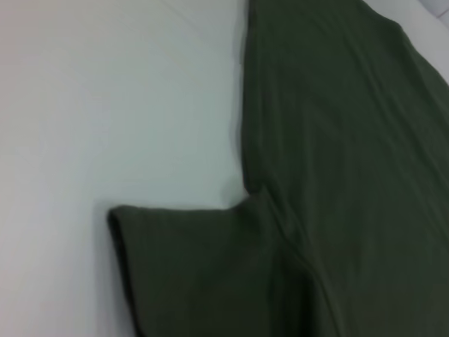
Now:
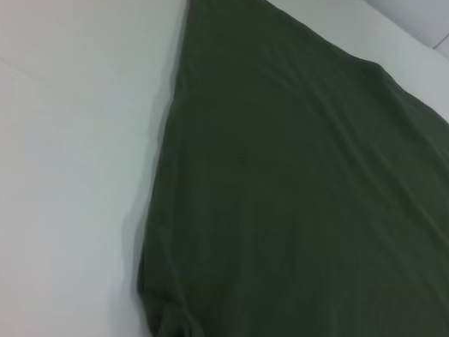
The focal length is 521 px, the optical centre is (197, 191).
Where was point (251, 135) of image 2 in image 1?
[306, 70]
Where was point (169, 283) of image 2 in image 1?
[261, 173]
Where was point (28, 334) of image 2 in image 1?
[179, 190]
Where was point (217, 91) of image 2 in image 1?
[279, 28]
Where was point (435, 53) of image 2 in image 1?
[439, 22]
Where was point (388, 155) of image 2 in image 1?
[404, 105]
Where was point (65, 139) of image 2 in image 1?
[180, 50]
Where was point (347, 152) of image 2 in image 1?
[374, 97]
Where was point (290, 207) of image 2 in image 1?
[336, 134]
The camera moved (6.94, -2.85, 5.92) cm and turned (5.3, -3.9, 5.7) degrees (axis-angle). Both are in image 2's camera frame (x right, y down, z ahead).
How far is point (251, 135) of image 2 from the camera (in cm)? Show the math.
Match in image 1: (306, 70)
Lens distortion: small
Without the rotation = (306, 70) rotated by (-5.3, 3.9, -5.7) degrees = (331, 106)
Shift in x = 331 - 251 = 80 px
Pixels from centre = 331 - 197 = 134 px
Depth = (focal length · move right - pixels from centre · move ahead) / shift = (521 · 6.94 - 134 · 5.92) / 80 = (3615.74 - 793.28) / 80 = 2822.46 / 80 = 35.3 cm
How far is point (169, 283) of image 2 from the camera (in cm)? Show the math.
Match in image 1: (261, 173)
Lens distortion: small
Without the rotation = (261, 173) rotated by (-5.3, 3.9, -5.7) degrees = (298, 213)
Shift in x = 298 - 169 = 129 px
Pixels from centre = 298 - 197 = 101 px
Depth = (focal length · move right - pixels from centre · move ahead) / shift = (521 · 6.94 - 101 · 5.92) / 129 = (3615.74 - 597.92) / 129 = 3017.82 / 129 = 23.4 cm
